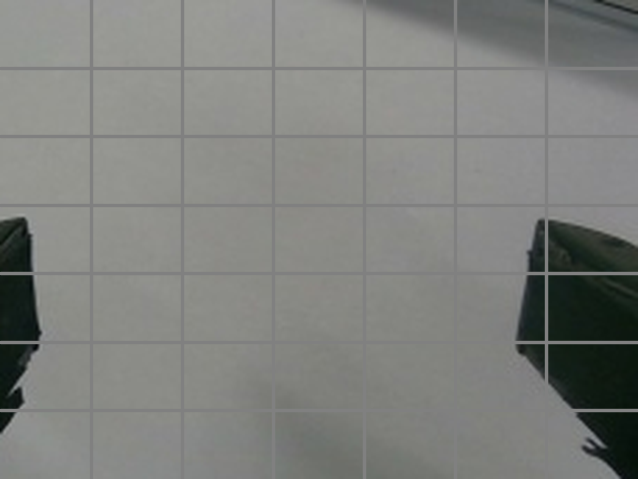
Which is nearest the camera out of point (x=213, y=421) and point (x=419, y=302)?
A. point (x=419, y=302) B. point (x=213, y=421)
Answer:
B
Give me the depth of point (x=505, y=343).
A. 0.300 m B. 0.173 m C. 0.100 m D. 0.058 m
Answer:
B
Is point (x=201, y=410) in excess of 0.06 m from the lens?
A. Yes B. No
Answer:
A
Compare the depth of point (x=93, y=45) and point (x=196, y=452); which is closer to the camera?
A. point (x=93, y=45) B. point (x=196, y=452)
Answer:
B
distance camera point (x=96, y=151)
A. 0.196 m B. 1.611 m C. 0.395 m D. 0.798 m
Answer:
A
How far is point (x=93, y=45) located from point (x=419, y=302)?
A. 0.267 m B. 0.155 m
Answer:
B
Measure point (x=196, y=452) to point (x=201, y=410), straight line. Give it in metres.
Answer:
0.010 m
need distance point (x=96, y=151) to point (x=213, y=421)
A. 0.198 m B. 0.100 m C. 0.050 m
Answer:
B
